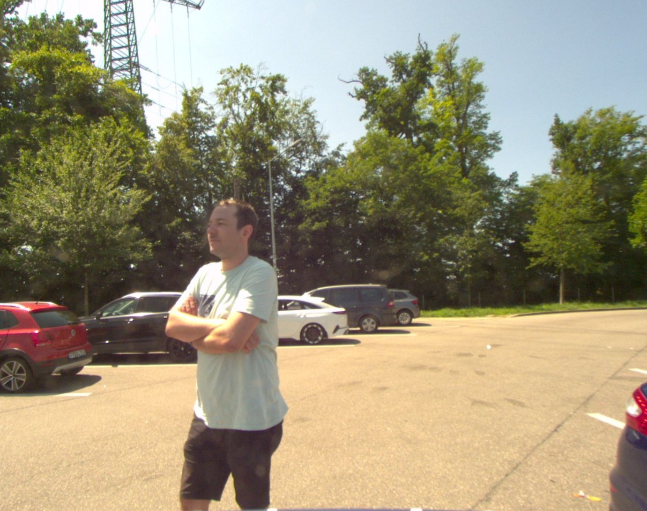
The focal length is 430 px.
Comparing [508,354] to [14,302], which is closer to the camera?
[508,354]

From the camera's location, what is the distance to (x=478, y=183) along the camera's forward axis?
3643cm

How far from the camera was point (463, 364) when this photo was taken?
9.20 metres

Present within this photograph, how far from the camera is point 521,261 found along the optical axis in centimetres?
3607

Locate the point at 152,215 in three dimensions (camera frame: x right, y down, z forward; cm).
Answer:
(-973, -226, 2351)

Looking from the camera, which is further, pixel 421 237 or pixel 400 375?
pixel 421 237

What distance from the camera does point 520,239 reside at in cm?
3589

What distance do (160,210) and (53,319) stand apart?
18.5m

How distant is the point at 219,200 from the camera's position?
93.6ft

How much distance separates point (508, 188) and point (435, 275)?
1559 centimetres

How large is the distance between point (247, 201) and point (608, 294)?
108ft

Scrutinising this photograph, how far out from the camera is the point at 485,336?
1443 cm

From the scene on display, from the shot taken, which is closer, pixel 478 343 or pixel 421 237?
pixel 478 343

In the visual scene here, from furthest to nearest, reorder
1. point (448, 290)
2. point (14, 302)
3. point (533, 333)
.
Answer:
point (448, 290)
point (14, 302)
point (533, 333)

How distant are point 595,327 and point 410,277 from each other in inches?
571

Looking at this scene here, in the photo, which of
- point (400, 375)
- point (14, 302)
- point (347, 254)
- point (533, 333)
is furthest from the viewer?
point (347, 254)

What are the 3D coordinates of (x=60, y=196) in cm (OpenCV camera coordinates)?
(-975, -219, 1500)

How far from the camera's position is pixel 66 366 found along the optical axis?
659 cm

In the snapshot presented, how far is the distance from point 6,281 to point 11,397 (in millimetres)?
16291

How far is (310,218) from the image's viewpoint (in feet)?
89.3

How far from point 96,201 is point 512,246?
35.1 meters

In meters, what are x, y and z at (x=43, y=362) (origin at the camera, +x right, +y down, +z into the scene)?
(-4.52, 1.72, 6.27)

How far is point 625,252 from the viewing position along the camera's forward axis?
1549 inches
